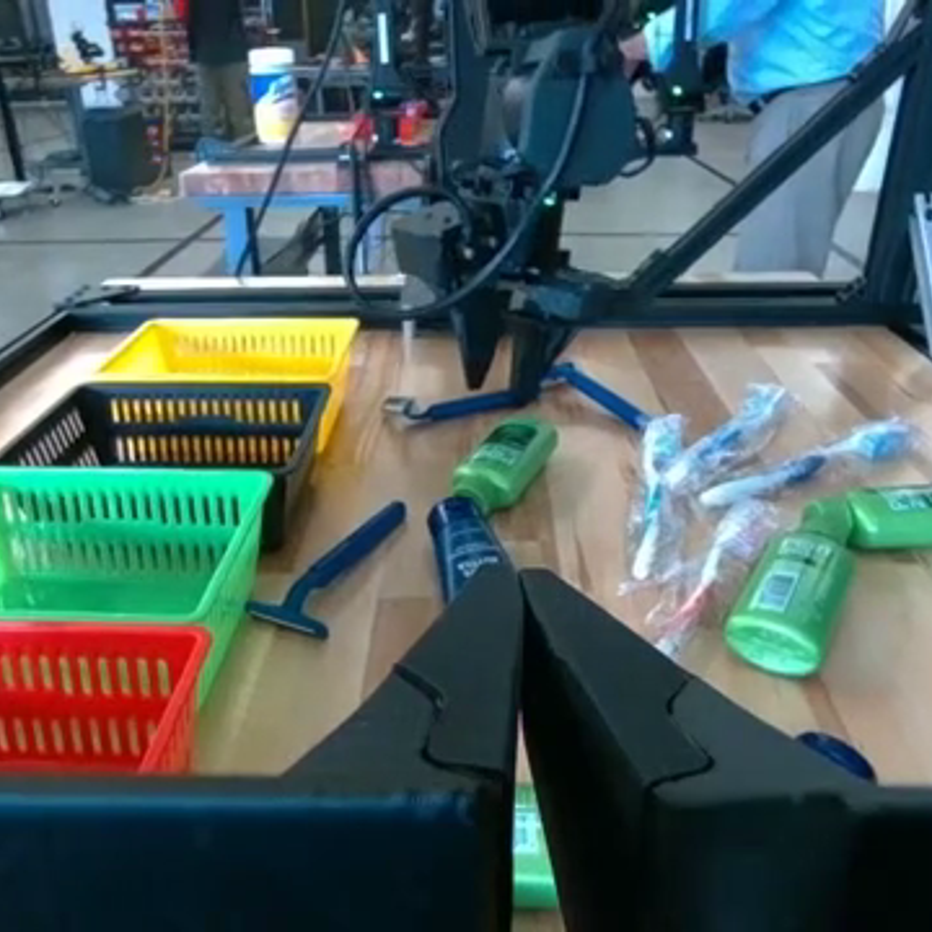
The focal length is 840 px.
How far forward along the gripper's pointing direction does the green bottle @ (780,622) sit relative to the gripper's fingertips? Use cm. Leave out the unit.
19.9
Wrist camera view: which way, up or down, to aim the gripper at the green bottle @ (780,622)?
down
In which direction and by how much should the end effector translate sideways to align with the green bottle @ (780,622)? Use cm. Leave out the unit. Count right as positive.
+12.7
